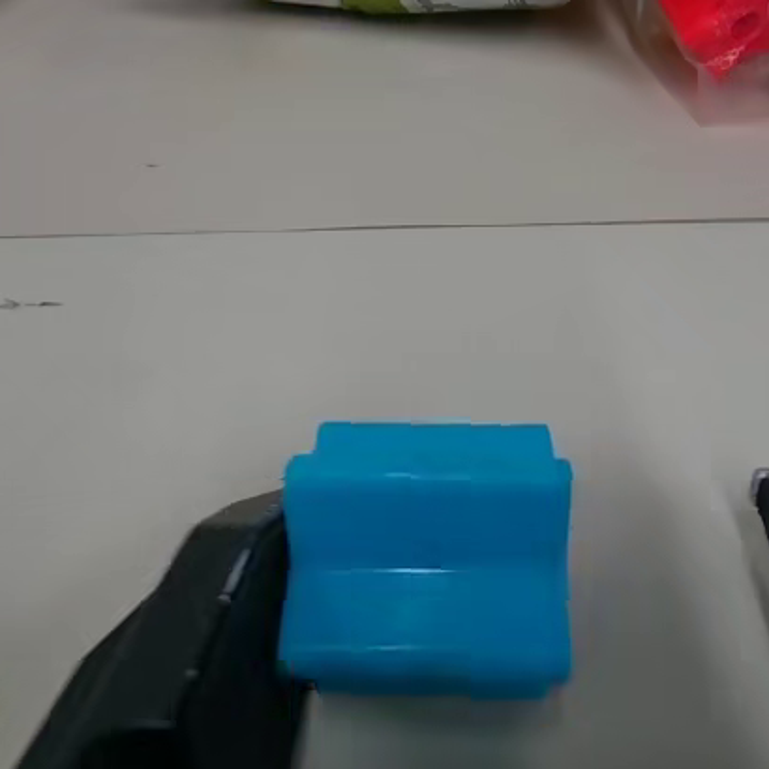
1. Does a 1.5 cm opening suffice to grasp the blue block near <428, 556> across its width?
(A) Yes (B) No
B
